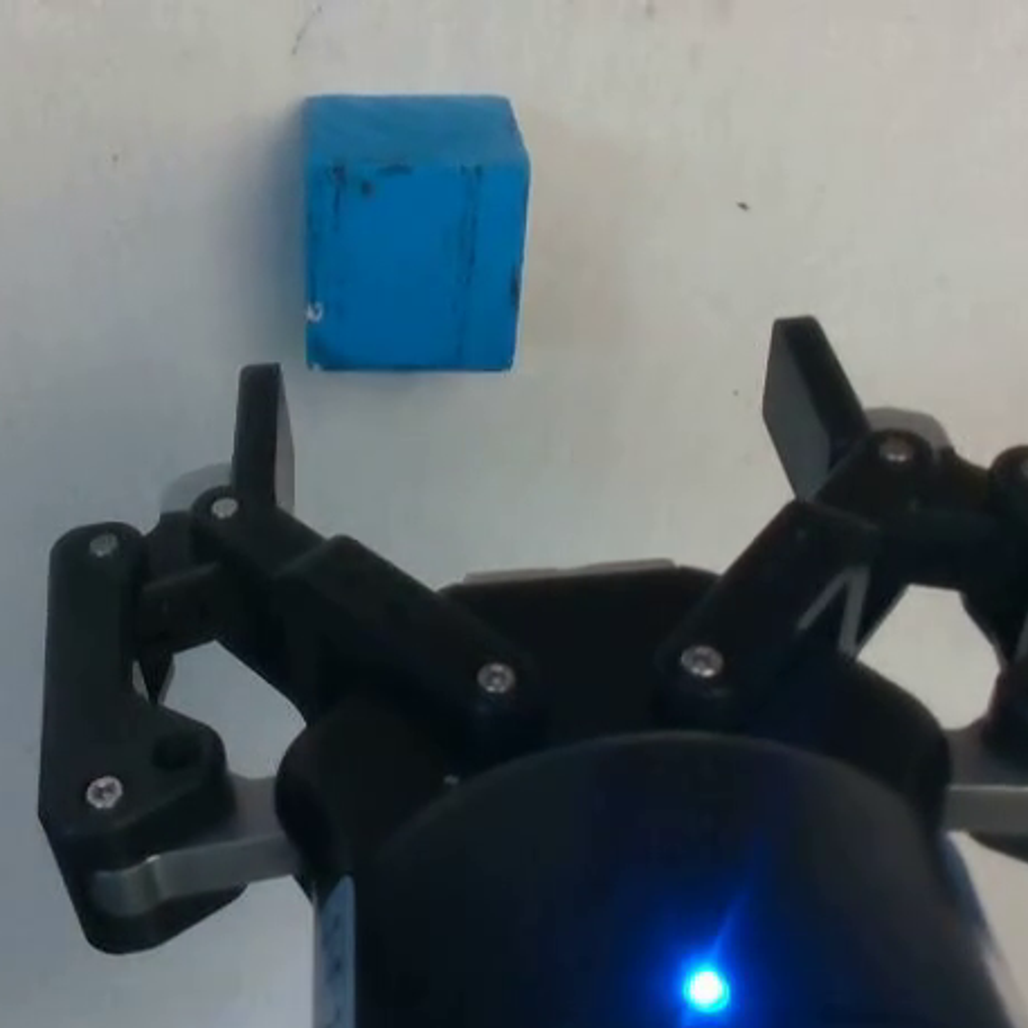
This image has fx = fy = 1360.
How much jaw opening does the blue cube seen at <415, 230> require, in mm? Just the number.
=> 48
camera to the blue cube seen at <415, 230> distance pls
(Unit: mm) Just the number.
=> 301
